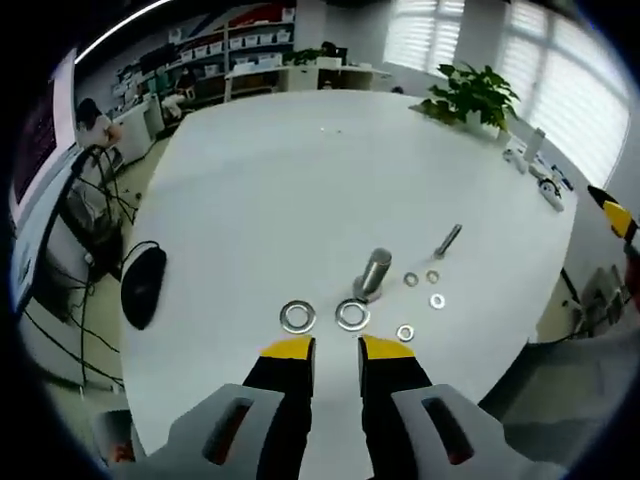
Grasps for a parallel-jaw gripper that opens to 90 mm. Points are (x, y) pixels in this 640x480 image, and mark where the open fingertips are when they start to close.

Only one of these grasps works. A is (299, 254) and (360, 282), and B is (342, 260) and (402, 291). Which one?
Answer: B

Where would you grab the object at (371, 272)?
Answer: [[356, 260], [392, 288]]

